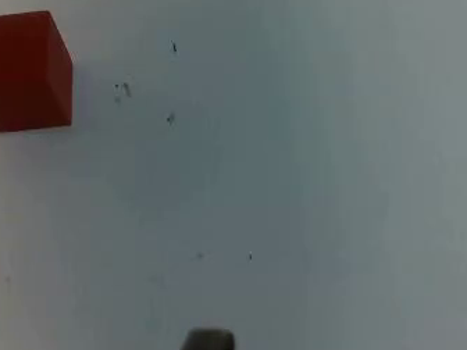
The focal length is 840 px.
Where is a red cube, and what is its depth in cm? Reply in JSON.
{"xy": [15, 74], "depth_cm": 47.6}
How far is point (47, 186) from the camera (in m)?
0.496
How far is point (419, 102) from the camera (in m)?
0.508
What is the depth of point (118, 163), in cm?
50.1
